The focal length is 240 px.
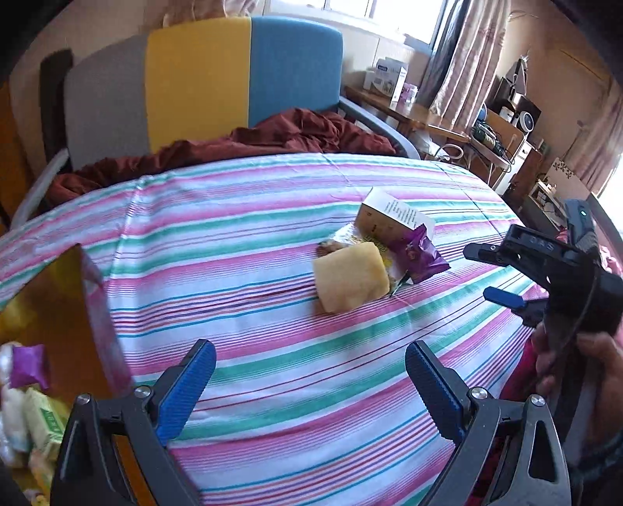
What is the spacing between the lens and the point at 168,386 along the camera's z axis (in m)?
0.07

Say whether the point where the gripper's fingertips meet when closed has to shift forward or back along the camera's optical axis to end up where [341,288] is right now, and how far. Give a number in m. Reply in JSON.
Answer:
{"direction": "forward", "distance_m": 0.083}

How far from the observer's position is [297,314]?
8.91 inches

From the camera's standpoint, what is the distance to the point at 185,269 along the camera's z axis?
23.2 cm

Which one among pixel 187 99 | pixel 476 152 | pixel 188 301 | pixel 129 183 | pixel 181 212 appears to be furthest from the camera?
pixel 476 152

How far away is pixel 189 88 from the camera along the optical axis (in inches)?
22.17

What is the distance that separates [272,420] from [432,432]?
15.0 centimetres

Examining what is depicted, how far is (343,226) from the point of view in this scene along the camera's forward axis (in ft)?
1.03

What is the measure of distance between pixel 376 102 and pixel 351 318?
1.05 meters

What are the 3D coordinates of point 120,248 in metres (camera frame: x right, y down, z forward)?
(-0.239, -0.030, 0.230)

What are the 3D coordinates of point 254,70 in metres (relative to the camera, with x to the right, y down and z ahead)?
(-0.195, -0.716, 0.607)

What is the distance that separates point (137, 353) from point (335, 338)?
0.19 m

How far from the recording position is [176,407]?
6.6 cm

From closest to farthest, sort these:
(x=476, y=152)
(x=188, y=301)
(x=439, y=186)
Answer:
(x=188, y=301) < (x=439, y=186) < (x=476, y=152)

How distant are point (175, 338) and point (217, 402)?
0.229ft

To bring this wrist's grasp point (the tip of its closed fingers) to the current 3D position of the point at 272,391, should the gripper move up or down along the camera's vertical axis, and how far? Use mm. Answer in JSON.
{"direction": "down", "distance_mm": 64}

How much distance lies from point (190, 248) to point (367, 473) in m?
0.29

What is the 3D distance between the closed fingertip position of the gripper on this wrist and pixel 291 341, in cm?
8.5

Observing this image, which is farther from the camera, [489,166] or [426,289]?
[489,166]

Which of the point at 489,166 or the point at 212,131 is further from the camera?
the point at 489,166

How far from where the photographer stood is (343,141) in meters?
0.61

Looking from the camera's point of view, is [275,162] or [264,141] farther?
[264,141]

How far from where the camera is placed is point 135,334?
0.600ft

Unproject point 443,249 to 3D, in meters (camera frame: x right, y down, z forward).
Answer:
(0.207, -0.034, 0.328)

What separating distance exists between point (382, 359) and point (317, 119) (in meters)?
0.60

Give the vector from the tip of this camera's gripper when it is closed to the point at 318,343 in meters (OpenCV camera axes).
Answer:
(0.009, 0.031, 0.081)

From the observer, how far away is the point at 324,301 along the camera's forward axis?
8.32 inches
